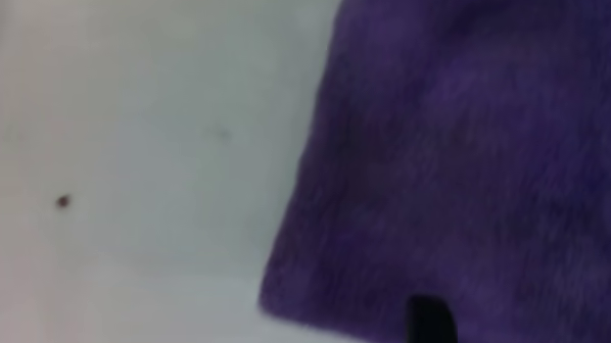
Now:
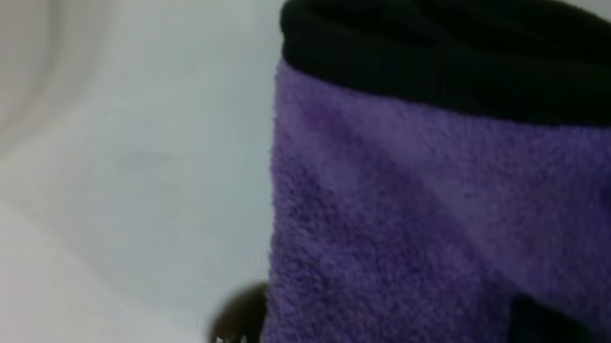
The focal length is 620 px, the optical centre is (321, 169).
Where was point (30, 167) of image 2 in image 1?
out of view
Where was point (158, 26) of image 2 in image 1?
out of view
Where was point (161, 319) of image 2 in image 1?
out of view
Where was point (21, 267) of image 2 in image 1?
out of view
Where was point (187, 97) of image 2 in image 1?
out of view
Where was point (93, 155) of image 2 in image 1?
out of view
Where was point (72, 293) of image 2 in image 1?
out of view
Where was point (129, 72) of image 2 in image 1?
out of view
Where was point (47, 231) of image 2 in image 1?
out of view
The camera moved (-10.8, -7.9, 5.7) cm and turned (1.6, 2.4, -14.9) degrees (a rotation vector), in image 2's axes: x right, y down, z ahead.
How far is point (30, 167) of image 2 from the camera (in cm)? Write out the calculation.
Same point in image 1: out of view, so can't triangulate
Depth ≈ 14.8 cm
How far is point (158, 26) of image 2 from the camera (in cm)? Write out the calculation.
Same point in image 1: out of view, so can't triangulate
Depth ≈ 13.8 cm
